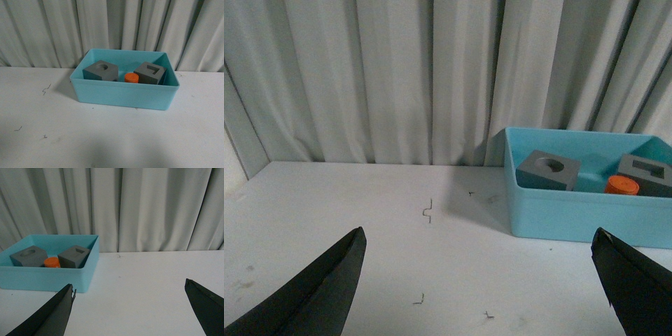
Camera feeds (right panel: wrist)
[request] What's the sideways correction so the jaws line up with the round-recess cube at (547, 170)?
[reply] right by 167 millimeters
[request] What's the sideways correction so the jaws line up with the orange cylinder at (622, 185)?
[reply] right by 278 millimeters
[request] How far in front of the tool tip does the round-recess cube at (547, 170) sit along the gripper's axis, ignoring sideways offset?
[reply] 349 millimeters
